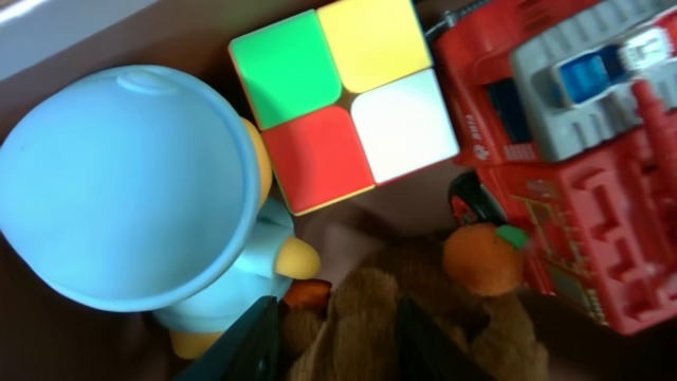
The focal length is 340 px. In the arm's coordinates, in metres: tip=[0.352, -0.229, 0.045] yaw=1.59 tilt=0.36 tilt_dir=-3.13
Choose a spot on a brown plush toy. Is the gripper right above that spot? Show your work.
Brown plush toy: pixel (340, 345)
Going straight down, the gripper lands at: (336, 312)
Offset right in the image ~ 0.001 m
Offset up in the image ~ -0.002 m
Image right, in the arm's axes = (cos(yaw), sin(yaw)) = (cos(1.59), sin(1.59)) = (-0.019, 1.000)
Image up, in the arm's axes = (-sin(yaw), cos(yaw)) = (-1.000, -0.019)
Move = offset right * image right + offset up * image up = 0.001 * (-0.019, 1.000) + (-0.002) * (-1.000, -0.019) = (0.002, 0.001) m
New position = tip + move = (0.352, -0.229) + (0.002, 0.001) = (0.354, -0.228) m
Distance to move = sqrt(0.002**2 + 0.001**2) = 0.002 m
Lined up (within 0.02 m)? 0.002 < 0.02, so yes
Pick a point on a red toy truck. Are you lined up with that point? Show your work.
Red toy truck: pixel (557, 68)
Going straight down, the gripper lands at: (336, 312)
Offset right in the image ~ 0.047 m
Offset up in the image ~ 0.062 m
Image right, in the arm's axes = (cos(yaw), sin(yaw)) = (cos(1.59), sin(1.59)) = (-0.019, 1.000)
Image up, in the arm's axes = (-sin(yaw), cos(yaw)) = (-1.000, -0.019)
Move = offset right * image right + offset up * image up = 0.047 * (-0.019, 1.000) + 0.062 * (-1.000, -0.019) = (-0.063, 0.046) m
New position = tip + move = (0.352, -0.229) + (-0.063, 0.046) = (0.289, -0.183) m
Distance to move = sqrt((-0.063)**2 + 0.046**2) = 0.078 m
Lined up (within 0.02 m)? 0.078 >= 0.02, so no
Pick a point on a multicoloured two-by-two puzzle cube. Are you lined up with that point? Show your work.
Multicoloured two-by-two puzzle cube: pixel (336, 74)
Going straight down, the gripper lands at: (336, 312)
Offset right in the image ~ 0.000 m
Offset up in the image ~ 0.064 m
Image right, in the arm's axes = (cos(yaw), sin(yaw)) = (cos(1.59), sin(1.59)) = (-0.019, 1.000)
Image up, in the arm's axes = (-sin(yaw), cos(yaw)) = (-1.000, -0.019)
Move = offset right * image right + offset up * image up = 0.000 * (-0.019, 1.000) + 0.064 * (-1.000, -0.019) = (-0.064, -0.001) m
New position = tip + move = (0.352, -0.229) + (-0.064, -0.001) = (0.288, -0.230) m
Distance to move = sqrt((-0.064)**2 + (-0.001)**2) = 0.064 m
Lined up (within 0.02 m)? 0.064 >= 0.02, so no
